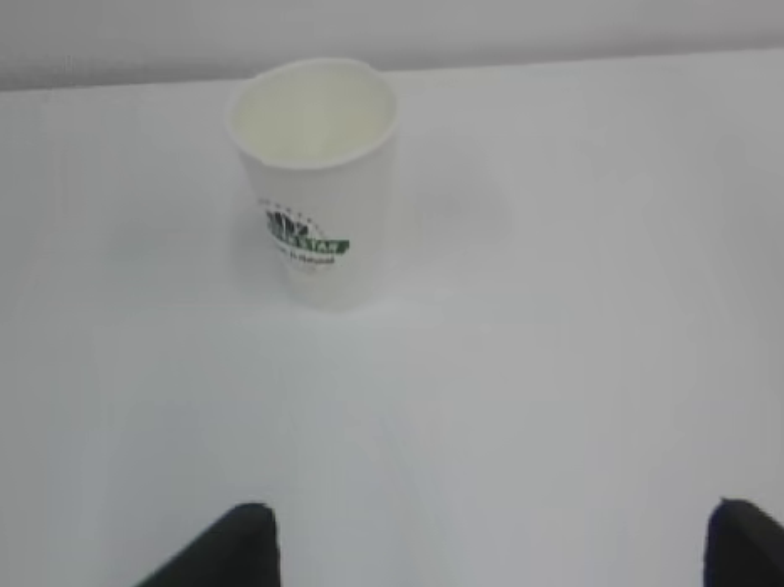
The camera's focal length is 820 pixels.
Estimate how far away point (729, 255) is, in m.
0.52
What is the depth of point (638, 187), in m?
0.56
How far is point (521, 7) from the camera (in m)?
0.64
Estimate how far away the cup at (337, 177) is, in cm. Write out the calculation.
Actual span ≈ 13.0 cm
Edges: (292, 63), (380, 286)
Apparent span = √((380 − 292)² + (286 − 63)²) = 240 px
Depth = focal length × actual span / apparent span = 820 × 13.0 / 240 = 44.4 cm
